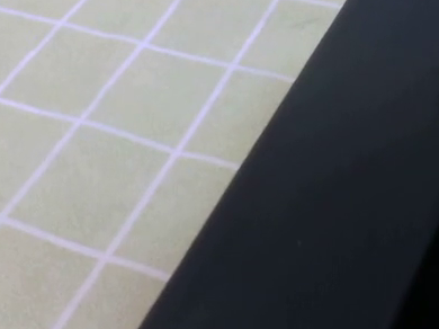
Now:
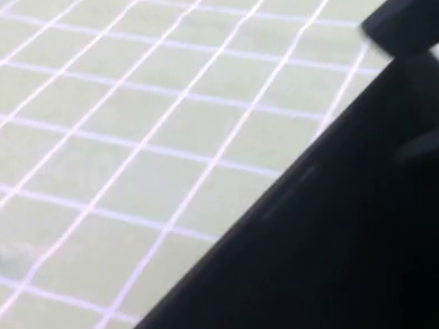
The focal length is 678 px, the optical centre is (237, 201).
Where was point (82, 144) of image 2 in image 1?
out of view
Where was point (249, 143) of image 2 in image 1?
out of view
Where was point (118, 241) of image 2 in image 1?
[10, 35]
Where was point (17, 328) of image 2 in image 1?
out of view
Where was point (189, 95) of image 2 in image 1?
out of view
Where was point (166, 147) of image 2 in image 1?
out of view
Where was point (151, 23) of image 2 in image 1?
out of view
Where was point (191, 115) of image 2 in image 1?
out of view
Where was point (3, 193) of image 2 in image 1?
out of view
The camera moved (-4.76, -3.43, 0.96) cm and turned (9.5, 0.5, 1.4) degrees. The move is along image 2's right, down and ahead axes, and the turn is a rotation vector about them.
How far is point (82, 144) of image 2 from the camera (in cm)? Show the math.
In image 1: out of view, so can't triangulate
Depth by eye ~ 32.8 cm
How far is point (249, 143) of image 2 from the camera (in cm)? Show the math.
In image 1: out of view, so can't triangulate
Depth by eye ~ 31.6 cm
